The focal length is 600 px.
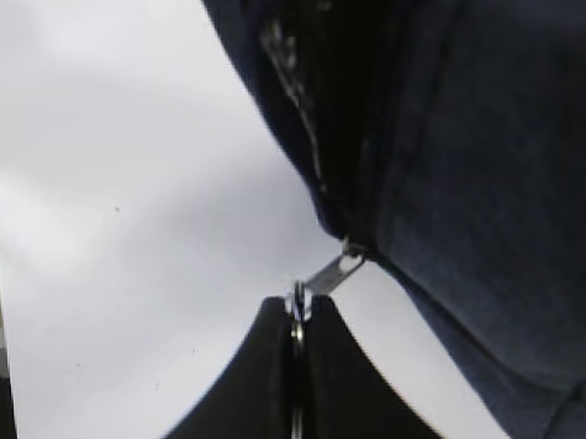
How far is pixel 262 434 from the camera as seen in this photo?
0.074 m

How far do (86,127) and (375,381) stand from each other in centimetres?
24.2

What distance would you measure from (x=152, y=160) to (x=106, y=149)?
0.026 meters

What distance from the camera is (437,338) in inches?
8.25

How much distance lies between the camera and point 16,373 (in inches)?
10.19

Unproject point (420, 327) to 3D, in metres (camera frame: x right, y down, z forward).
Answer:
(0.045, 0.038, 0.213)

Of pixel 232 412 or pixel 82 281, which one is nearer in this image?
pixel 232 412

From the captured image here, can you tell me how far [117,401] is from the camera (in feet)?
0.788

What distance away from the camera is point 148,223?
10.36 inches

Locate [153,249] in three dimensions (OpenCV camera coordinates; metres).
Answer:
(-0.059, 0.013, 0.258)

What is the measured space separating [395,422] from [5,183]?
27.1cm

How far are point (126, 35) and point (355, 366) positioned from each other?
257 millimetres

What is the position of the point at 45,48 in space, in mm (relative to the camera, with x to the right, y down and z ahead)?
(-129, -89, 317)

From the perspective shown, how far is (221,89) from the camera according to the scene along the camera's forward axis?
0.275 metres

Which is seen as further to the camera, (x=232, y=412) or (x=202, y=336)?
(x=202, y=336)

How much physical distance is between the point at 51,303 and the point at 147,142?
0.082 m

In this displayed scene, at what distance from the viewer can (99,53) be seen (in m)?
0.304

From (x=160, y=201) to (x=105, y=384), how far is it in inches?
3.08

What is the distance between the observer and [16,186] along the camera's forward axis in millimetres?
293

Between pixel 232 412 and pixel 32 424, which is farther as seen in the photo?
pixel 32 424

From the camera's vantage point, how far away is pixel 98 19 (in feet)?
1.023
